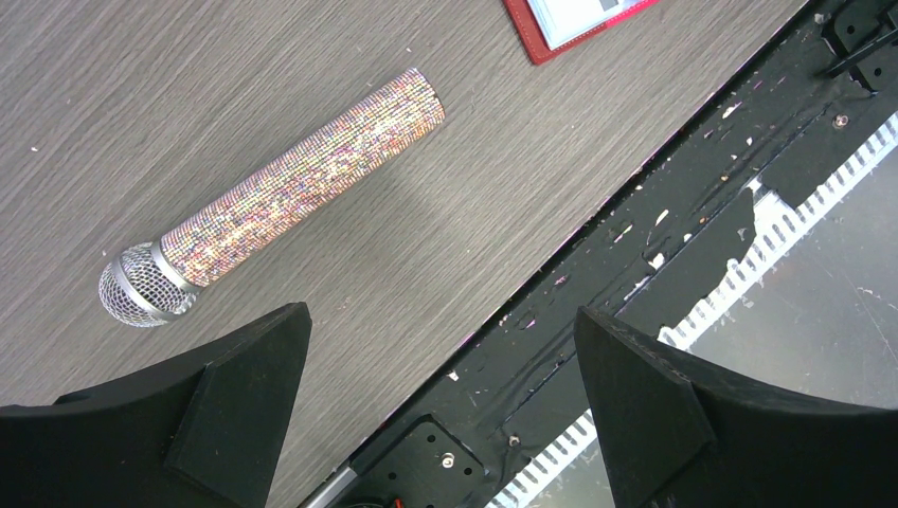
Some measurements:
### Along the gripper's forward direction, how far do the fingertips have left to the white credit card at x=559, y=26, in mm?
232 millimeters from the fingertips.

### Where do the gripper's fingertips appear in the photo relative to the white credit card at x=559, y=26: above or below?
The gripper's fingertips appear below the white credit card at x=559, y=26 in the photo.

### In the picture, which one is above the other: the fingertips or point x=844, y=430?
The fingertips appear above point x=844, y=430 in the picture.

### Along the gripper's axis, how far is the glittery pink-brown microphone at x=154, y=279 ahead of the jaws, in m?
Around 0.073 meters forward.

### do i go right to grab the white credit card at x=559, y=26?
yep

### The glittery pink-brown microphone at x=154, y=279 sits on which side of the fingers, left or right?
Left!

